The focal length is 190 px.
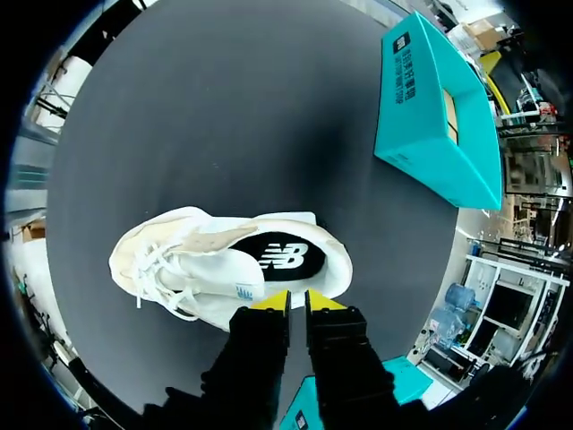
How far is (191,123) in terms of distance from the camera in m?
0.196

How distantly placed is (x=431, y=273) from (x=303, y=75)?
0.478 meters

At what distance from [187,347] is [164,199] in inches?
9.32

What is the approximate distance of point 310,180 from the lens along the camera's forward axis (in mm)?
248

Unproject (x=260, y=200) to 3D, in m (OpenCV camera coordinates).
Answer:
(-0.049, -0.026, 0.233)

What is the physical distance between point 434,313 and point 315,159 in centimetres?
233.0

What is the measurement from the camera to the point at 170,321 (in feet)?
0.682

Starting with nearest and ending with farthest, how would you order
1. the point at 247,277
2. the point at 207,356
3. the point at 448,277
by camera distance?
1. the point at 247,277
2. the point at 207,356
3. the point at 448,277

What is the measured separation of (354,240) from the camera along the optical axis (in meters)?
0.276

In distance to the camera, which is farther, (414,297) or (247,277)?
(414,297)

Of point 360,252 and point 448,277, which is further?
point 448,277

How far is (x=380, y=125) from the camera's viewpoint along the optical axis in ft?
0.865

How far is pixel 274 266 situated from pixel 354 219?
13.9 cm

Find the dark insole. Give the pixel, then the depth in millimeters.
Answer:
(286, 256), 204 millimeters

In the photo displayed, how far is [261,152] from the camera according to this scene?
0.227 m

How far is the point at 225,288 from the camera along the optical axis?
148 millimetres

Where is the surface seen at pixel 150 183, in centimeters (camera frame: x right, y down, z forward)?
(-19.6, -4.9, 18.8)

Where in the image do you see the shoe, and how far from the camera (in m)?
(206, 270), 0.144 m

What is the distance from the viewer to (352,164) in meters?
0.264
